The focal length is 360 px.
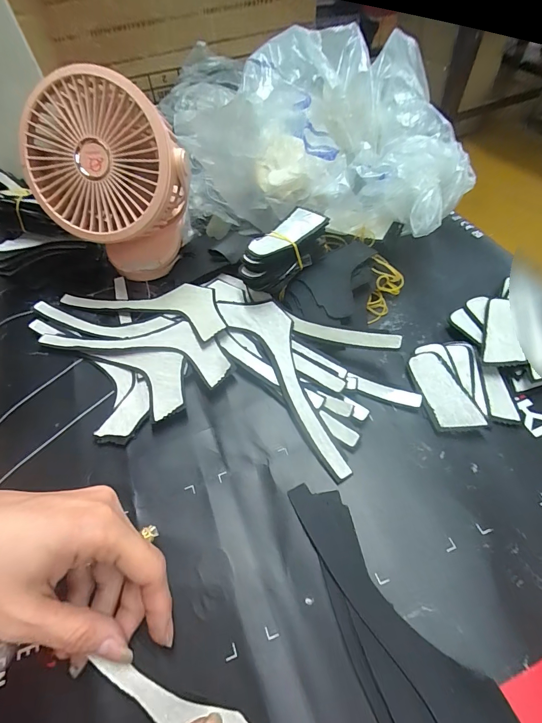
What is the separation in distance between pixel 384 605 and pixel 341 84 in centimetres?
40.8

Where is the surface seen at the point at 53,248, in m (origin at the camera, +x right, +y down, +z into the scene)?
(-0.229, -0.119, 0.375)

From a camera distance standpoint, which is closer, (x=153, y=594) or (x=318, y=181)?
(x=153, y=594)

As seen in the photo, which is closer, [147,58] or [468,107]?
[147,58]

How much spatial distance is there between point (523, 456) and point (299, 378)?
0.167 meters

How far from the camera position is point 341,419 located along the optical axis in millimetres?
269

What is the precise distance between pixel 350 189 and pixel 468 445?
0.236 metres

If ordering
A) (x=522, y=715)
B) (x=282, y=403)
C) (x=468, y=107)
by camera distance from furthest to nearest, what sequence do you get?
(x=468, y=107), (x=282, y=403), (x=522, y=715)

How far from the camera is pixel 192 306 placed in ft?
1.100

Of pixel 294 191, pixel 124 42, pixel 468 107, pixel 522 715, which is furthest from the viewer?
pixel 468 107

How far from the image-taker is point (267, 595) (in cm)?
21.3

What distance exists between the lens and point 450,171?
31.5cm

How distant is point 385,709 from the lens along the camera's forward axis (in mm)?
179

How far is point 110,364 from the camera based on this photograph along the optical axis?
1.047ft

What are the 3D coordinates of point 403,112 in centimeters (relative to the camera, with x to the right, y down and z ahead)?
(11.8, -22.2, 31.7)

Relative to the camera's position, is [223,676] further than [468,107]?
No

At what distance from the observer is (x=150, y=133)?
0.960 feet

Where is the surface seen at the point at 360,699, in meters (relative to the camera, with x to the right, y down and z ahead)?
(0.046, 0.174, 0.183)

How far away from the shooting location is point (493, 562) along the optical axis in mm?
212

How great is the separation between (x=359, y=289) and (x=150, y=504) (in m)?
0.244

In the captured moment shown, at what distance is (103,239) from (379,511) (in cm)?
31.2

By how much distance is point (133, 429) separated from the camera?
0.275 meters

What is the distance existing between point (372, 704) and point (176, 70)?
0.633 metres
